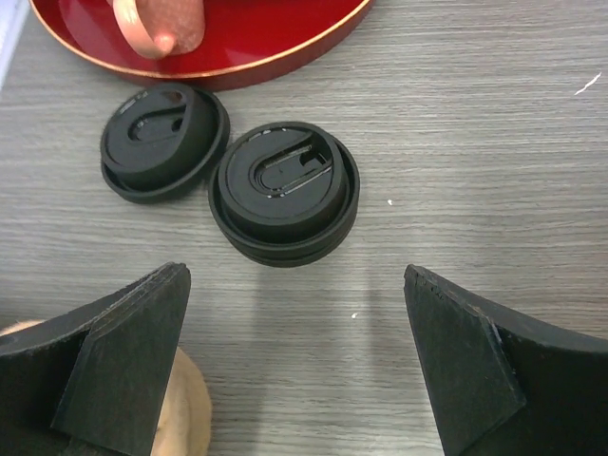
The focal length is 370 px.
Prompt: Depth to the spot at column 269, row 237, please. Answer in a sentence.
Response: The camera is separated from the spot at column 269, row 237 by 19.9 cm.

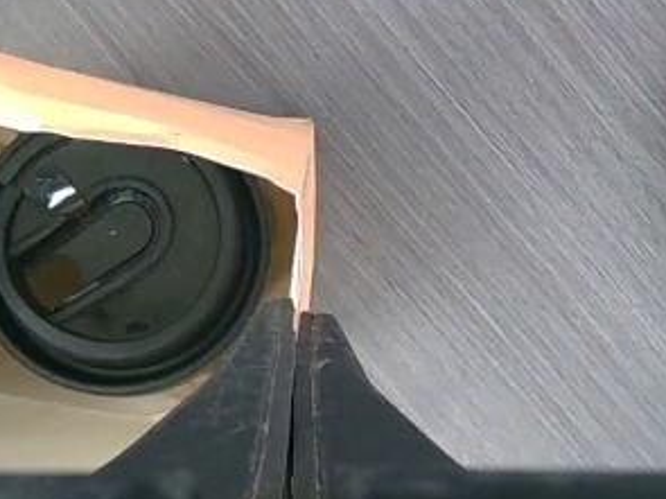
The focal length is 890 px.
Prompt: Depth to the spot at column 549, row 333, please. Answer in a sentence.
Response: The camera is separated from the spot at column 549, row 333 by 40.6 cm.

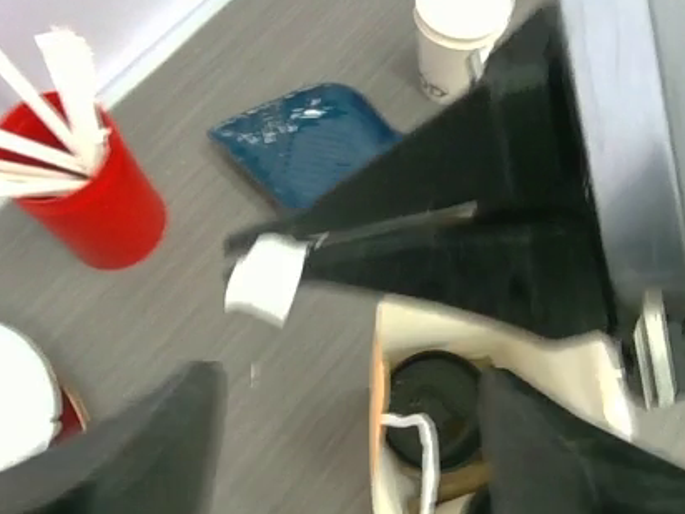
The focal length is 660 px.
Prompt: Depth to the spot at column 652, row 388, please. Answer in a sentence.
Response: The camera is separated from the spot at column 652, row 388 by 12.6 cm.

